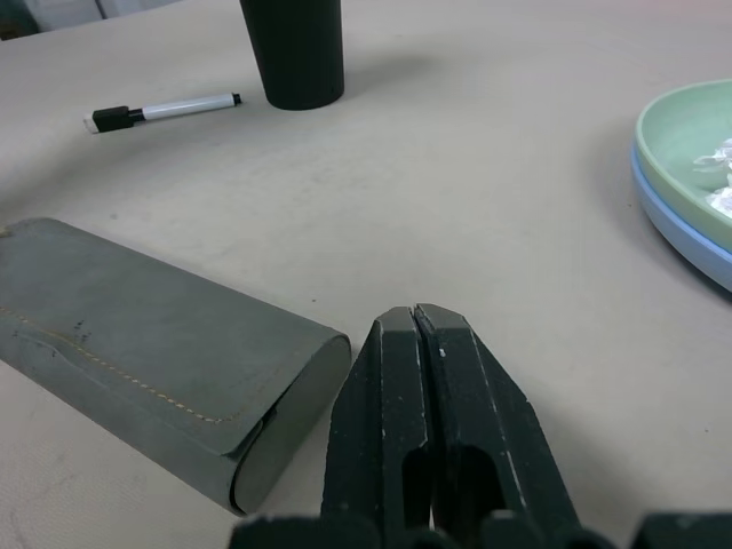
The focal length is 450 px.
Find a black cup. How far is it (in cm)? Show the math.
Location: (294, 52)
Endpoints: (255, 56), (342, 52)
Span in pixels = √((342 − 255)² + (56 − 52)²) = 87 px
Real span ≈ 5.4 cm
Depth = focal length × real span / span in pixels = 450 × 5.4 / 87 = 27.9 cm
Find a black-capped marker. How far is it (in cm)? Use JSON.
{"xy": [160, 111], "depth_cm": 29.7}
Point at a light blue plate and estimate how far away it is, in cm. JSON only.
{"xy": [686, 245], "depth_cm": 14.7}
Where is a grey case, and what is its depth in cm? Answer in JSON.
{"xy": [160, 353], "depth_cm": 11.9}
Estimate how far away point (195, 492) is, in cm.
11.9
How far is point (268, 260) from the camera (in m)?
0.18
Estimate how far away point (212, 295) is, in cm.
13.9
